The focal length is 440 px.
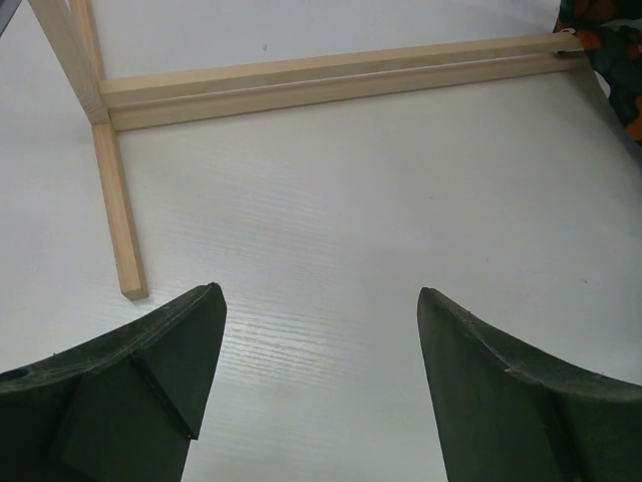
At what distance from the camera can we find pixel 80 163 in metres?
0.310

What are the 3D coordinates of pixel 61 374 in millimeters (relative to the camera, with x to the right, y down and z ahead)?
(-44, 23, 74)

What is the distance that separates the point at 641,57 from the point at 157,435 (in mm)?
462

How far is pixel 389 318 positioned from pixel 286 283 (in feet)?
0.259

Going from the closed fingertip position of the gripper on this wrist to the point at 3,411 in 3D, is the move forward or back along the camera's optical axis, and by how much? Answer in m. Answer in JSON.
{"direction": "back", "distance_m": 0.096}

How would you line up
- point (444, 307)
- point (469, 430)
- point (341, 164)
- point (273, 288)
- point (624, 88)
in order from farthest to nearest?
point (624, 88) → point (341, 164) → point (273, 288) → point (444, 307) → point (469, 430)

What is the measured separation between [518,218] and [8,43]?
42.6 cm

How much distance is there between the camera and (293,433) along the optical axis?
0.276 meters

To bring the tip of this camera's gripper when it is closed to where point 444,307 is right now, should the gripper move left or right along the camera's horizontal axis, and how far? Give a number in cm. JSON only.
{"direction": "right", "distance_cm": 3.4}

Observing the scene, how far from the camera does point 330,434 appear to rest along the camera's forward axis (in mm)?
280

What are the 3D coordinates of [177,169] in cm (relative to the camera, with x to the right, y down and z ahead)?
(-10.6, -5.3, 32.3)

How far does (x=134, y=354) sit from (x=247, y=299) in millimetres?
213

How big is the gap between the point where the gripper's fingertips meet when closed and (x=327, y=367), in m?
0.160

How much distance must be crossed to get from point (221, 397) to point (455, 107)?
1.025ft

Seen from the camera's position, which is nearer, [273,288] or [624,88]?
[273,288]

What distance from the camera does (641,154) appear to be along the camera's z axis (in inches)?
16.72

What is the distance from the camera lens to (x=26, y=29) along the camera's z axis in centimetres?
33.9

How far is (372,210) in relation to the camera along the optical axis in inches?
13.44

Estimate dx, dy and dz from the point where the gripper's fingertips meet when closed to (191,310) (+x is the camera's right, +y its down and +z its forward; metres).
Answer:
(-0.035, 0.001, -0.031)

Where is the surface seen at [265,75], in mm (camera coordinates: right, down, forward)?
(-40, -119, 315)

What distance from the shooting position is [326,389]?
289 millimetres

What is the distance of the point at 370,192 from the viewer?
0.347 metres

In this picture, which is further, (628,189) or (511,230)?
(628,189)

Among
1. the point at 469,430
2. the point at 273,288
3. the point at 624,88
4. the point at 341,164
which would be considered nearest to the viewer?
the point at 469,430

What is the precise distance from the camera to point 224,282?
30.1 centimetres

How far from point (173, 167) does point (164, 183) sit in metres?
0.014
